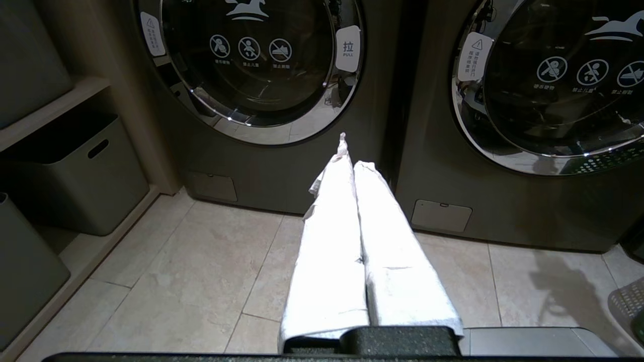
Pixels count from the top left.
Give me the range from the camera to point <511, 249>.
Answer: 101.3 cm.
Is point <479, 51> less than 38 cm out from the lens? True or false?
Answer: False.
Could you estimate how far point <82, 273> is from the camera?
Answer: 93.6 cm.
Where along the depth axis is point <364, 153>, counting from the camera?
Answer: 92.2 cm.
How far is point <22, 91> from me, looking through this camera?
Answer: 76.1 cm.
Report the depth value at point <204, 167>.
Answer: 106.7 cm.
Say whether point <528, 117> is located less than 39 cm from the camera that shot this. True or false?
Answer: False.
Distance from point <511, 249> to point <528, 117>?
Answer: 46.0 cm.
